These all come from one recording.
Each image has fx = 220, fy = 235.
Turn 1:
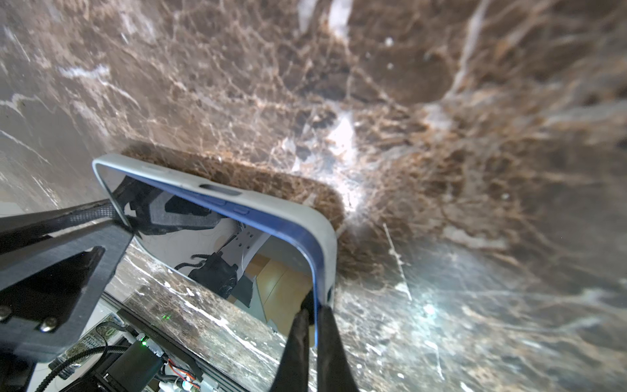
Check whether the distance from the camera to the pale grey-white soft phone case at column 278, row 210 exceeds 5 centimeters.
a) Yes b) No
a) Yes
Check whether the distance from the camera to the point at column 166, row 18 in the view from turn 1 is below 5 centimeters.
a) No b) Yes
a) No
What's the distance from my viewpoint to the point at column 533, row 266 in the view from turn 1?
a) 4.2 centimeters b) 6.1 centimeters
b) 6.1 centimeters
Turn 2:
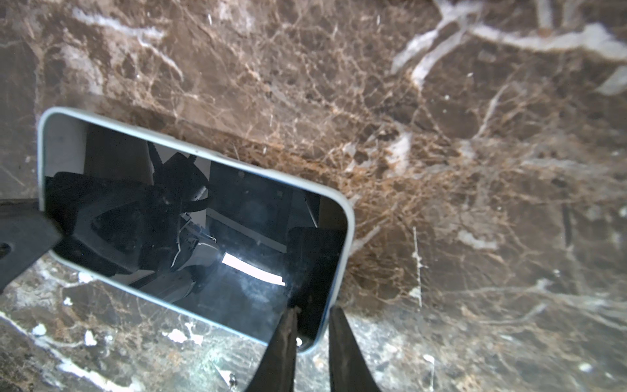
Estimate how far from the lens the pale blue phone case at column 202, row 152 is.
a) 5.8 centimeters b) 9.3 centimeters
b) 9.3 centimeters
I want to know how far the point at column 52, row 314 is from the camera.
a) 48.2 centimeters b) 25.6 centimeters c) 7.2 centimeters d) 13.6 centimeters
d) 13.6 centimeters
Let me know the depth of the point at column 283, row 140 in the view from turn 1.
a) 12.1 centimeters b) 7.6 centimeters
b) 7.6 centimeters
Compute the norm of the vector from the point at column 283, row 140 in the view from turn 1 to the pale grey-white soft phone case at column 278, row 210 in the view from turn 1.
2.5 centimeters
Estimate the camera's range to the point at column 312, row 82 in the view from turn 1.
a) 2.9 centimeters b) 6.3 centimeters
b) 6.3 centimeters
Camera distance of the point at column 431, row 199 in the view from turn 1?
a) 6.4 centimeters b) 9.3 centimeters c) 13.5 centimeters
a) 6.4 centimeters
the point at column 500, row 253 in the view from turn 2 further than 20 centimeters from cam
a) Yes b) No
b) No
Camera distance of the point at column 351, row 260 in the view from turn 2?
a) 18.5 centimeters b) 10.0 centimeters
b) 10.0 centimeters
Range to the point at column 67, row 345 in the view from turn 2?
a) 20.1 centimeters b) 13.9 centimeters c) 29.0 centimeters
b) 13.9 centimeters
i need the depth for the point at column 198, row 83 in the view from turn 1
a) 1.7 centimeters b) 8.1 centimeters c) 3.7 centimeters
b) 8.1 centimeters
